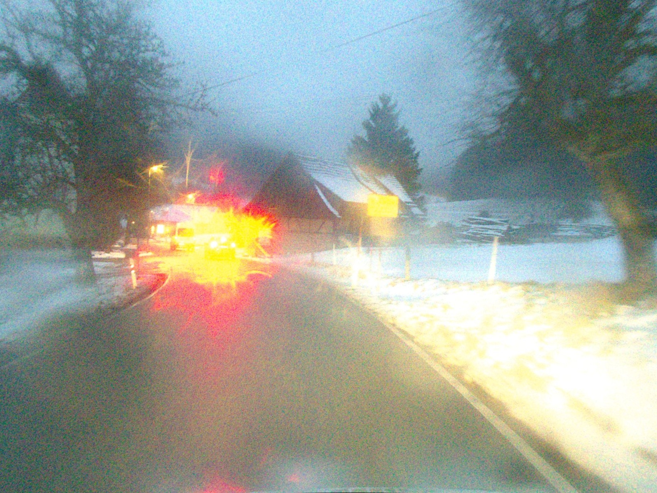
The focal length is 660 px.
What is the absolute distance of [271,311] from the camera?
14.2 metres

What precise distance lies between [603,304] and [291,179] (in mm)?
49004

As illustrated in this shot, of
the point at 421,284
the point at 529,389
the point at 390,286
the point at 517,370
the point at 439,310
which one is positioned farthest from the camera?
the point at 390,286

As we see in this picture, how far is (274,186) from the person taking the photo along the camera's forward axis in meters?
57.6

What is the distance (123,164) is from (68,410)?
18562 mm

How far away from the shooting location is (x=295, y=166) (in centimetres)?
5682

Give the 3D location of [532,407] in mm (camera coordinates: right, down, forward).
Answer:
(1905, 1431, 6146)

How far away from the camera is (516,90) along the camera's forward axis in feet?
33.2

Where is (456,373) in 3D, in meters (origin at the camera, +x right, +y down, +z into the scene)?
(1.54, 1.45, 7.91)

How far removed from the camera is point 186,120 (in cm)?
2563

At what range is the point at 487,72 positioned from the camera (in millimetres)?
9310

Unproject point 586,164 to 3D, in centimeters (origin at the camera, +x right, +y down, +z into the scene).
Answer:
(361, -110, 918)

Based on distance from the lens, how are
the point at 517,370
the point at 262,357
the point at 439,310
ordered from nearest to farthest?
the point at 517,370 → the point at 262,357 → the point at 439,310

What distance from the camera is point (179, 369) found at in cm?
808

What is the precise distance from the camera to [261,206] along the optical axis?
5811 centimetres

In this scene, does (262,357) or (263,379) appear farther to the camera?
(262,357)

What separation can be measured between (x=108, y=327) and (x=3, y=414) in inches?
240

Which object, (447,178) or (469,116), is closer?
(469,116)

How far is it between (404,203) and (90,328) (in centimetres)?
1077

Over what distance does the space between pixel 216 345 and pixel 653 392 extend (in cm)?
636

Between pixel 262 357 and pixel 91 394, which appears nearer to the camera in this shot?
pixel 91 394

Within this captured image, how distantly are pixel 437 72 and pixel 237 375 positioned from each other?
508cm

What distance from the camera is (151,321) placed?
13217 millimetres
